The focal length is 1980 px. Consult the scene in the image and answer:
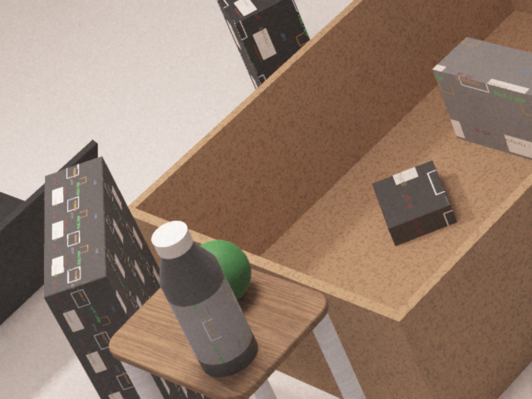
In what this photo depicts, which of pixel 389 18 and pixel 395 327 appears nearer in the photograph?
pixel 395 327

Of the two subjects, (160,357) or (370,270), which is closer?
(160,357)

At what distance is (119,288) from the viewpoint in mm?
1778

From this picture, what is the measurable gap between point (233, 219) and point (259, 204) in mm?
39

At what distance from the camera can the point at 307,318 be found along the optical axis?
5.384 ft

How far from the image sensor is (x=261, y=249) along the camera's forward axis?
7.184 ft

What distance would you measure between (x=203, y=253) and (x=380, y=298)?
0.528m

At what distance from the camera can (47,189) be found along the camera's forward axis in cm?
188.2

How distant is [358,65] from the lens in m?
2.224

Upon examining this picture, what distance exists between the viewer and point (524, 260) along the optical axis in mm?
1875

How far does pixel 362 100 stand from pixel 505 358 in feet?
1.492

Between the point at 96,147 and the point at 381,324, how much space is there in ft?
1.657

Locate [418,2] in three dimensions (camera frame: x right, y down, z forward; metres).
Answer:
(0.175, -0.226, 2.266)

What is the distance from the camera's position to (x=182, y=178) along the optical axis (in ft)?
6.833

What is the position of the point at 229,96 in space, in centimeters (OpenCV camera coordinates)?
(-4.6, -12.8, 246.4)

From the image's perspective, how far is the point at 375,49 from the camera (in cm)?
223.6

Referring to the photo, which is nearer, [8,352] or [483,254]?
[483,254]
